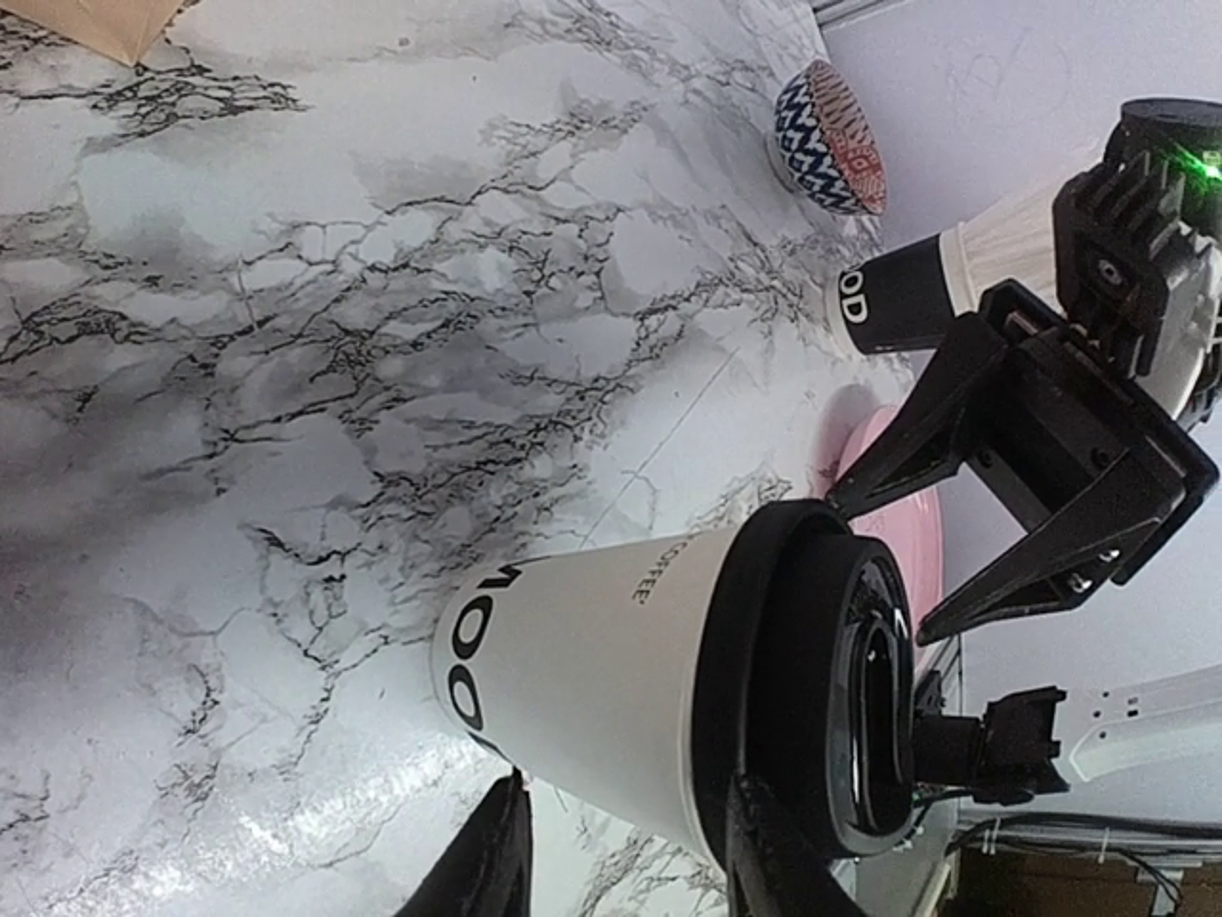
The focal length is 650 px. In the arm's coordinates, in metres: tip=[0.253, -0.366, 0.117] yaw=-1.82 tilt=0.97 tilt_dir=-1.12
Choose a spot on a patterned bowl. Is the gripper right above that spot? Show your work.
Patterned bowl: pixel (825, 153)
Spot straight below the gripper: (345, 695)
Error right in the picture ~ 0.251 m
Error up in the picture ~ 0.278 m
Picture right, in the arm's axes = (cos(yaw), sin(yaw)) = (cos(-1.82), sin(-1.82)) = (-0.247, -0.969)
Picture up, in the arm's axes = (-sin(yaw), cos(yaw)) = (0.969, -0.247)
Move = error right * picture right + error up * picture up = 0.251 * (-0.247, -0.969) + 0.278 * (0.969, -0.247) = (0.207, -0.312) m
Goal = tip + move = (0.253, -0.366) + (0.207, -0.312) = (0.460, -0.678) m
Length of the move = sqrt(0.207**2 + (-0.312)**2) = 0.374 m
Lined up (within 0.02 m)? 0.374 >= 0.02, so no
